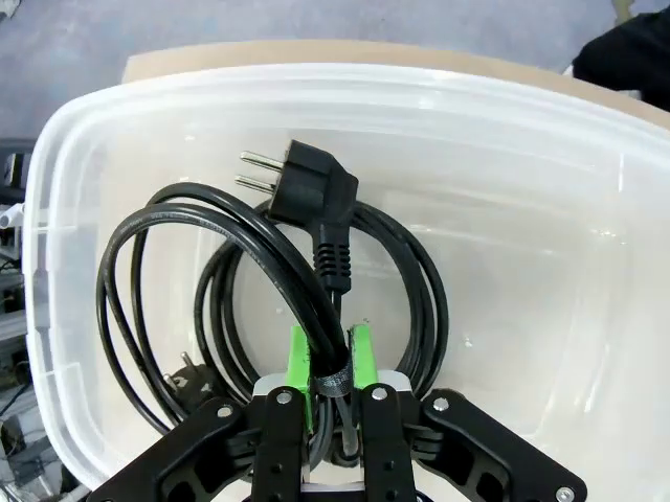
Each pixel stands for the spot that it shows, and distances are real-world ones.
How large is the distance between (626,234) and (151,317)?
30.9cm

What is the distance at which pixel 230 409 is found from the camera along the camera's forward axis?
102mm

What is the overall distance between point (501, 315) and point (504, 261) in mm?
31

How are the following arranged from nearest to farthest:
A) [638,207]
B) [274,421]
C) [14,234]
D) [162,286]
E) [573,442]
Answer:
[274,421] → [638,207] → [573,442] → [162,286] → [14,234]

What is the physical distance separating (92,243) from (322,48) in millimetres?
186

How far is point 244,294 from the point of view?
23.7 centimetres

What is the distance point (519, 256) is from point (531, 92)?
0.399ft

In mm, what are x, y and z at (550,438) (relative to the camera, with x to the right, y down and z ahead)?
(140, 118, 200)

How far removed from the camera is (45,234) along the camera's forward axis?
0.154 m

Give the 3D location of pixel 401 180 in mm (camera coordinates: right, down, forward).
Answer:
(36, -42, 200)

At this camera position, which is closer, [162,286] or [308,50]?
[308,50]

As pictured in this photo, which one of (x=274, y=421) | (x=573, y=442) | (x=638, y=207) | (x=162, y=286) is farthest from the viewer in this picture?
(x=162, y=286)

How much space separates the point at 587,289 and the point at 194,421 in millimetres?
211

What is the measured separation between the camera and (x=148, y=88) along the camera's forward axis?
5.02 inches

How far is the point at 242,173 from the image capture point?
219mm

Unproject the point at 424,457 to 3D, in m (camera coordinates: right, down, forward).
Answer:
(0.027, 0.060, 0.102)

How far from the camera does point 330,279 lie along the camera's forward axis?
0.152m

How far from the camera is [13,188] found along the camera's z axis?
3.949 ft

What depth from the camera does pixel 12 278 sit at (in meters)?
1.239

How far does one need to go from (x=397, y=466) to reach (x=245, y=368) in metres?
0.164

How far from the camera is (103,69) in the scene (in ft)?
4.487

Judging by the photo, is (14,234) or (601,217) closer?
(601,217)

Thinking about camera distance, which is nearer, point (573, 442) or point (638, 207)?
point (638, 207)
